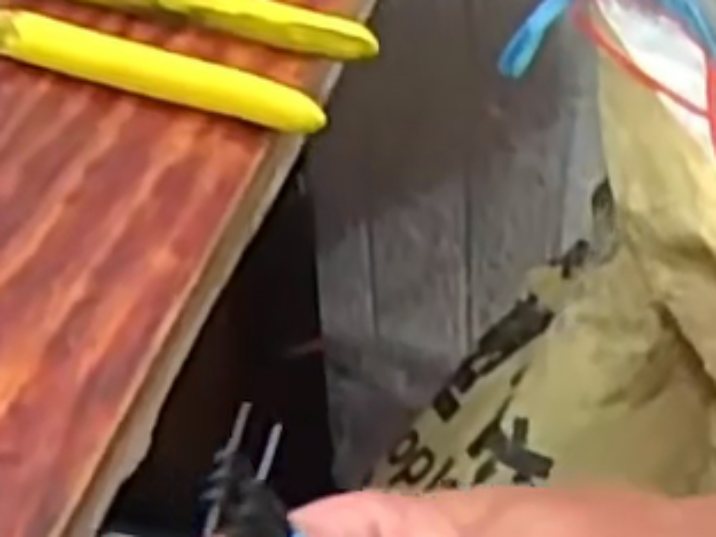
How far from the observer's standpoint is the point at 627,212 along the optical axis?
57.8cm

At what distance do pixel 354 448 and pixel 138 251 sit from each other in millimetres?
795

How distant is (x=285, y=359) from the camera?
1134 mm

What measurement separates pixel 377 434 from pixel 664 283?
0.611 meters

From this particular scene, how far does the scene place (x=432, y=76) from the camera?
1033 millimetres

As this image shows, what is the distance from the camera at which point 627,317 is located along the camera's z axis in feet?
2.046

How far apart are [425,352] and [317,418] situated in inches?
5.23

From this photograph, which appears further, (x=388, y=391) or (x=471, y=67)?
(x=388, y=391)

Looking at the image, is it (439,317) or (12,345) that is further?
(439,317)

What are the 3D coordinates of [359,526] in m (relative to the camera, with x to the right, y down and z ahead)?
(0.000, 0.049, 0.275)

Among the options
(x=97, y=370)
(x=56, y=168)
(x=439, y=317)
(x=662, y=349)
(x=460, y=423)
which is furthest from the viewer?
(x=439, y=317)

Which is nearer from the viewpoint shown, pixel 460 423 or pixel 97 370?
pixel 97 370

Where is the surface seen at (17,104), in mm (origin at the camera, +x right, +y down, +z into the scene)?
(-104, -50, 453)

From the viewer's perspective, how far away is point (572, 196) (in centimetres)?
110.9

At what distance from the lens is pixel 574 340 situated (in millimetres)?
644

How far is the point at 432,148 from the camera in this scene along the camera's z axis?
1.088m

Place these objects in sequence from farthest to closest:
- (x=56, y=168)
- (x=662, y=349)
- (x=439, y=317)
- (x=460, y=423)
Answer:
1. (x=439, y=317)
2. (x=460, y=423)
3. (x=662, y=349)
4. (x=56, y=168)

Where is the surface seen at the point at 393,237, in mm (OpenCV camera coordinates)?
(29, -25, 1190)

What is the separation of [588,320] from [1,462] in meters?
0.343

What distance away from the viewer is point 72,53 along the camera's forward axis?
17.83 inches

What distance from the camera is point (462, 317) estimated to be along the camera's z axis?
120.3 cm

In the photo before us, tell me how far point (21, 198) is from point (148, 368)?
8.2 centimetres

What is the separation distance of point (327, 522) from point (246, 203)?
16.2cm
